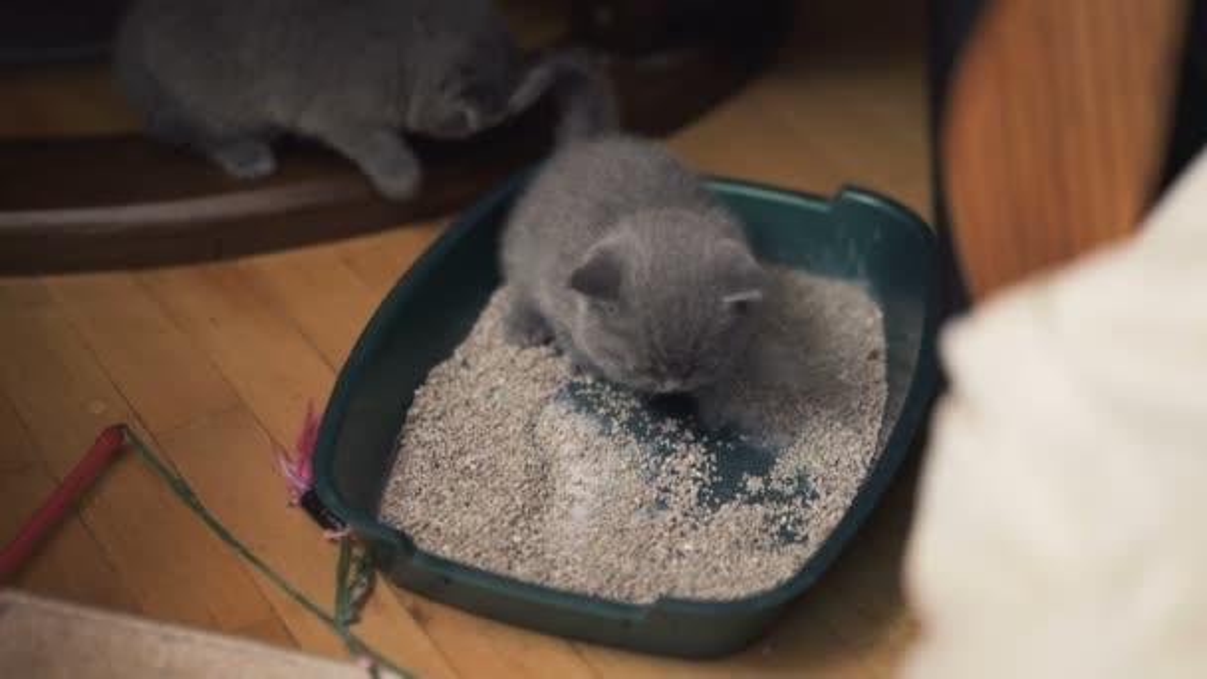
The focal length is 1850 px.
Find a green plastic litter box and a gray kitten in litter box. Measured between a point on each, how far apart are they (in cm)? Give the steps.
Green plastic litter box: at (451, 316), depth ≈ 96.9 cm
Gray kitten in litter box: at (630, 267), depth ≈ 86.0 cm
Gap across the image ≈ 9.4 cm
Depth gap = 96.9 - 86.0 = 10.9 cm
Straight-line distance = sqrt(gap across the image^2 + depth gap^2) = sqrt(9.4^2 + 10.9^2) = 14.4 cm
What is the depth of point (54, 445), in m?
0.907
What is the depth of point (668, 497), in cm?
87.3
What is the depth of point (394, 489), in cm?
88.2
